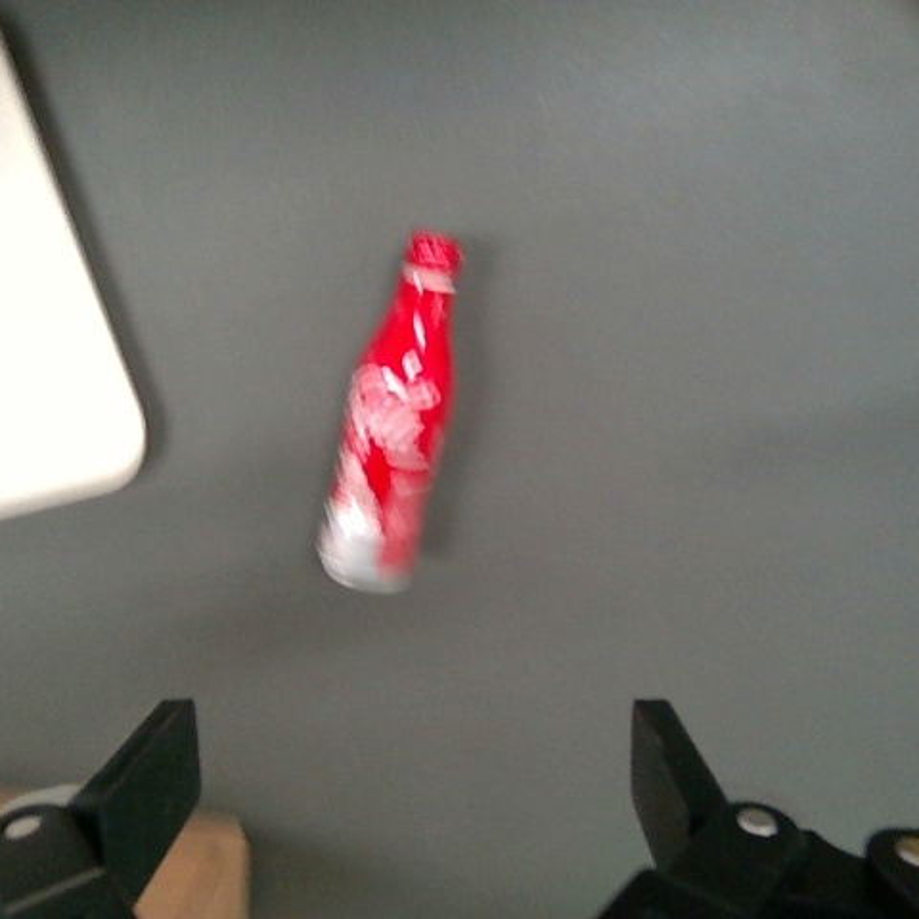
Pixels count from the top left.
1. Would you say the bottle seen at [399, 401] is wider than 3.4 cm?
yes
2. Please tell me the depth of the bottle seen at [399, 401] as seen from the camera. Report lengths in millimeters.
It's about 377 mm away.
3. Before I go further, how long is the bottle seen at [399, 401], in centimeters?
20.2 cm.
